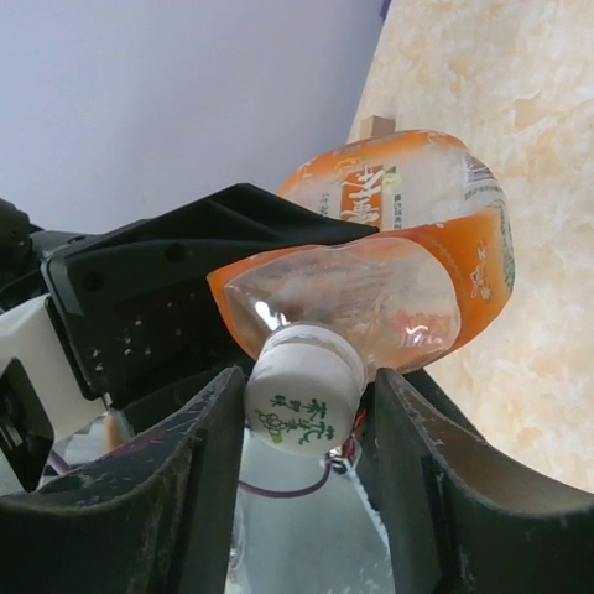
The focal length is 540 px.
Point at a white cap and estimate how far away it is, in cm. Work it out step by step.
Location: (305, 386)
Opposite edges: (284, 451), (325, 329)
Size in pixels = √((325 − 284)² + (451 − 329)²) = 129 px
Real size ≈ 3.4 cm
Distance = focal length × real size / size in pixels = 540 × 3.4 / 129 = 14.2 cm
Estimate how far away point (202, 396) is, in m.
0.117
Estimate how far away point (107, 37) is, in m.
0.643
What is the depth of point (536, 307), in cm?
39.9
